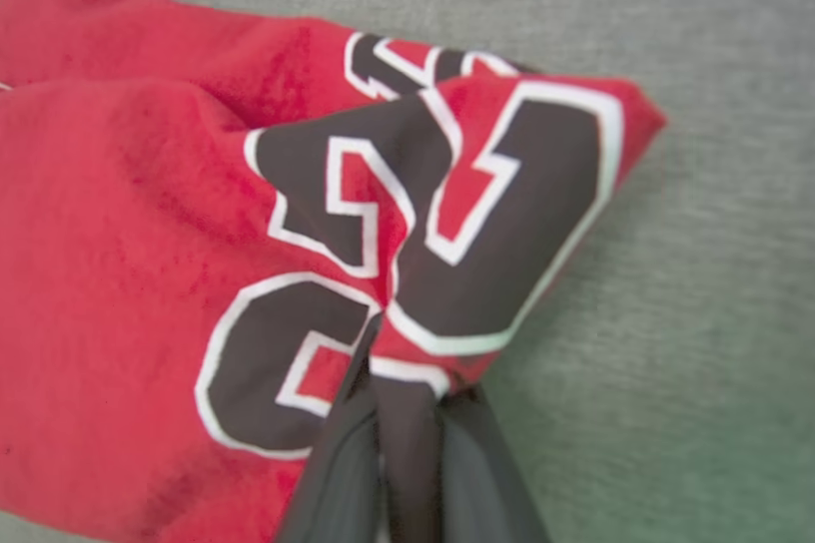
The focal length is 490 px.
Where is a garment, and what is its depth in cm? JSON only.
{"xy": [67, 245], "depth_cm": 11.9}
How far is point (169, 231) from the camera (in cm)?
11.0
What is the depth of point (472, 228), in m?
0.07
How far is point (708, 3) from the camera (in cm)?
9.4
